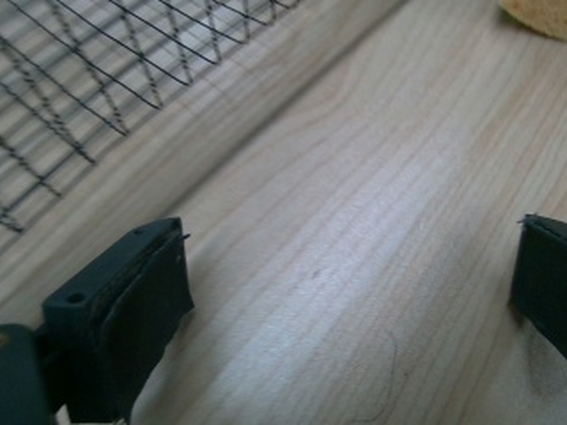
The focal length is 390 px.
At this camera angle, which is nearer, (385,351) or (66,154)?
(385,351)

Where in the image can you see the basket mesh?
(43, 98)

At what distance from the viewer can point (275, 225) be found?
111mm

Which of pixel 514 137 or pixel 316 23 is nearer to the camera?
pixel 514 137

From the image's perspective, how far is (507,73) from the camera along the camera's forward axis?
131 millimetres

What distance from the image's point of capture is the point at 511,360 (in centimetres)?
9.0

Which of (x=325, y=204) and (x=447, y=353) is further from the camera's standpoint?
(x=325, y=204)

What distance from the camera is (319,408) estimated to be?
8.9 centimetres

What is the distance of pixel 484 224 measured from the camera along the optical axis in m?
0.107

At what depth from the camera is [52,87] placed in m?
0.140

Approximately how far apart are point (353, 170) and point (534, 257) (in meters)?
0.056

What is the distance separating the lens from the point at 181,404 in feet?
0.306

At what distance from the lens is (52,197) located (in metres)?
0.119

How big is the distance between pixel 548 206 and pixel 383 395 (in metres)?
0.073

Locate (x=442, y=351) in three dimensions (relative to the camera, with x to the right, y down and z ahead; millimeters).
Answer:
(39, 35, 92)

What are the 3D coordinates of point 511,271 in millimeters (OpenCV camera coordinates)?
(62, 16, 100)

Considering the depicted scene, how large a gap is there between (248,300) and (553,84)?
12.7 cm

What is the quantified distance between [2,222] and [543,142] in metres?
0.165
